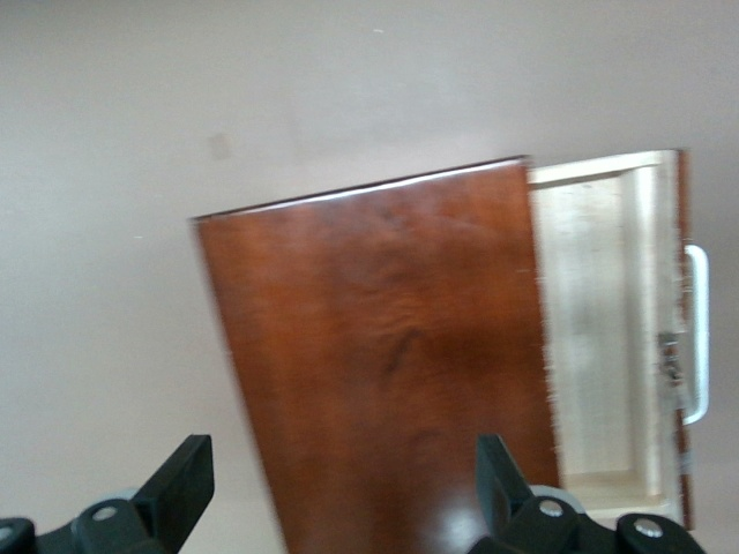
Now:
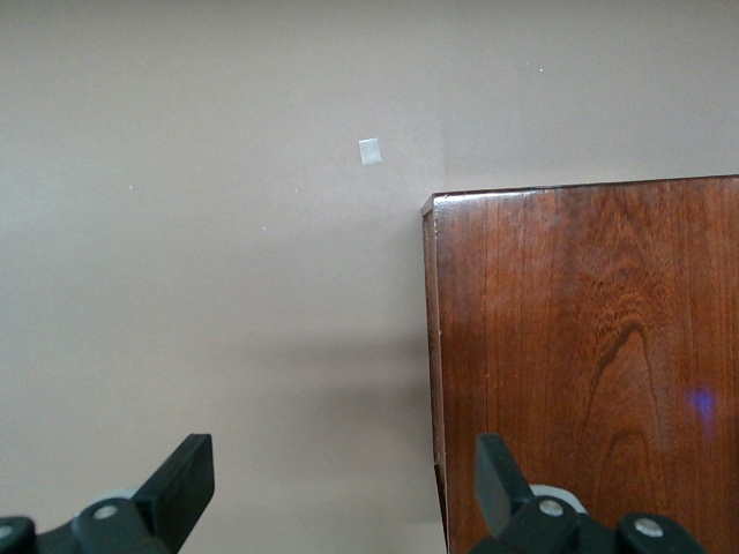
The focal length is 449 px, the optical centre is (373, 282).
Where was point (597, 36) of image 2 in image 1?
out of view
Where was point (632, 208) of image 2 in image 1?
[392, 210]
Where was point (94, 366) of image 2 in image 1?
[23, 377]
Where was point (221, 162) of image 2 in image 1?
[85, 177]
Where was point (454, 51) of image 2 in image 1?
[285, 26]
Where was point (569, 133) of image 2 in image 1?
[421, 98]
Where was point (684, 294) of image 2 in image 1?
[460, 295]
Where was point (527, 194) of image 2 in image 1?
[284, 207]
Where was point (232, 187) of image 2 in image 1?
[101, 201]
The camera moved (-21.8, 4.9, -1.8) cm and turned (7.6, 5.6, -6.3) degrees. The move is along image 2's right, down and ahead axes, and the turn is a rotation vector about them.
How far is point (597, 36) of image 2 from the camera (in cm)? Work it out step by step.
Same point in image 1: out of view, so can't triangulate
Depth by eye ≈ 53.0 cm
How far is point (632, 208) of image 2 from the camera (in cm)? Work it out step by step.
Same point in image 1: (392, 210)
Lens distortion: small
With the camera's turn undone = (392, 210) rotated by (-7.6, -5.6, 6.3) degrees = (353, 270)
Shift in x = 353 - 632 = -279 px
Pixels from centre = 353 - 373 = -20 px
Depth = (focal length * move right - pixels from centre * move ahead) / shift = (449 * (-21.8) - (-20) * (-1.8)) / (-279) = (-9788.2 - 36) / (-279) = -9824.2 / (-279) = 35.2 cm
